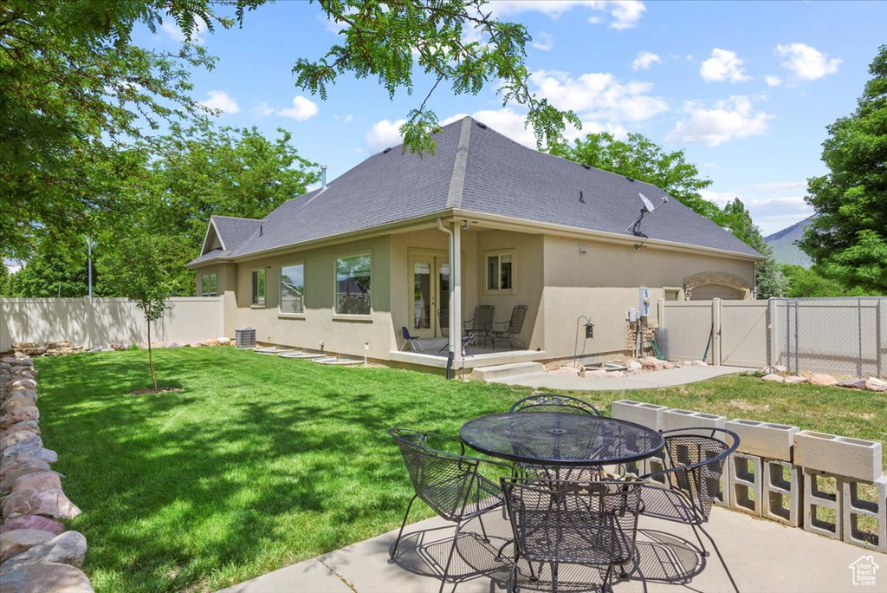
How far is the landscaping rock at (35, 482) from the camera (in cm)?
361.1
